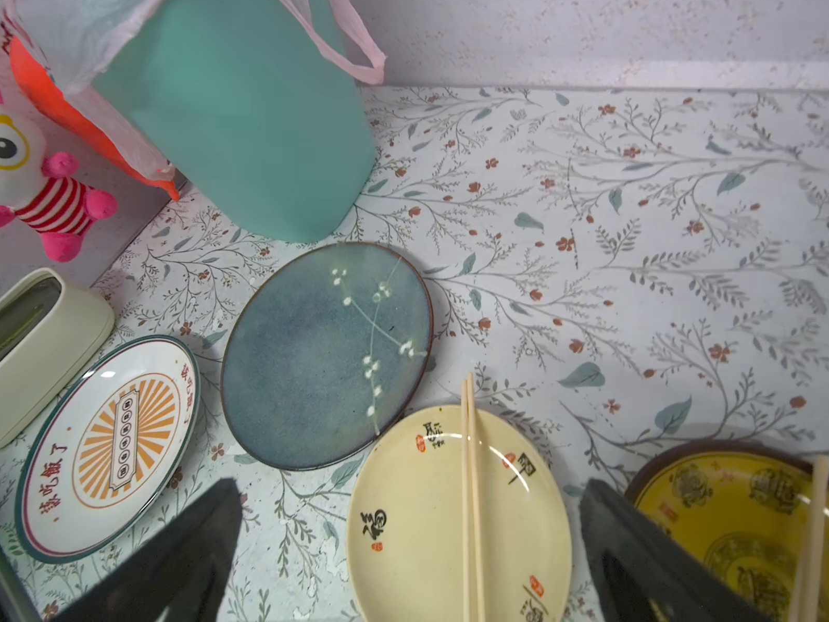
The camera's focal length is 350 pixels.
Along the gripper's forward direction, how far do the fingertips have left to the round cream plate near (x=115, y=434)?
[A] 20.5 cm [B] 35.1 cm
[A] 20.5 cm
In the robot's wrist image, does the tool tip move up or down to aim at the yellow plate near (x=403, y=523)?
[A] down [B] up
[A] down
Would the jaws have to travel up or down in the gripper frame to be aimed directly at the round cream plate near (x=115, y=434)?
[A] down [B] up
[A] down
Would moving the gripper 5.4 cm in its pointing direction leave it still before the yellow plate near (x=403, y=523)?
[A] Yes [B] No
[A] Yes
